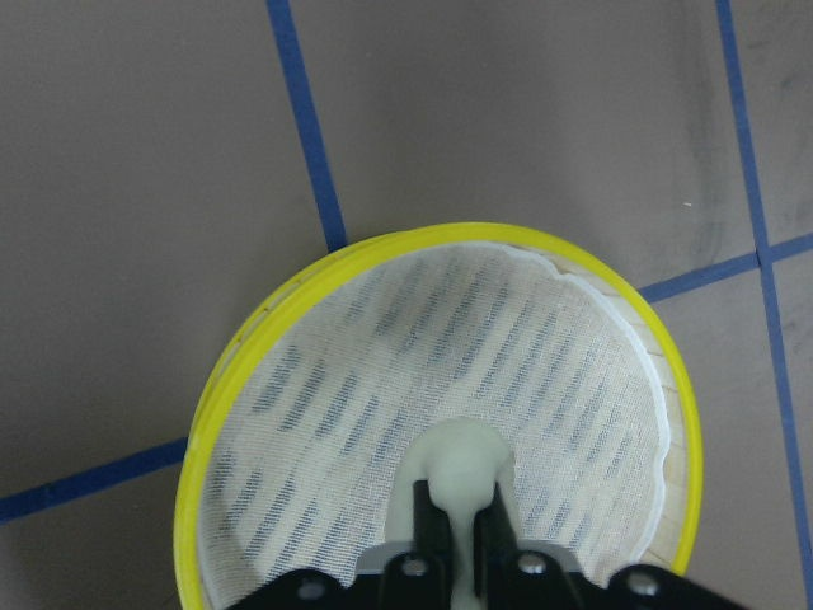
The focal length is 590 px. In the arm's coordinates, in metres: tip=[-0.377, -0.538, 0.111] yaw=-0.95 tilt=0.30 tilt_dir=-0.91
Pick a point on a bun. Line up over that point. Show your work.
Bun: at (464, 460)
Spot straight below the gripper: (383, 433)
Error right in the image ≈ 0.002 m
Error up in the image ≈ 0.017 m (as if seen from straight overhead; perspective puts the point's pixel below the landing spot)
Image right, in the arm's axes = (cos(yaw), sin(yaw)) = (cos(-0.95), sin(-0.95)) = (0.582, -0.813)
Image up, in the arm's axes = (-sin(yaw), cos(yaw)) = (0.813, 0.582)
Move = error right × image right + error up × image up = 0.002 × (0.582, -0.813) + 0.017 × (0.813, 0.582) = (0.015, 0.008) m
Target = tip + move = (-0.377, -0.538) + (0.015, 0.008) = (-0.362, -0.530) m
Distance to move = √(0.015² + 0.008²) = 0.017 m
Lined up to begin with (within 0.02 m)? 0.017 < 0.02, so yes
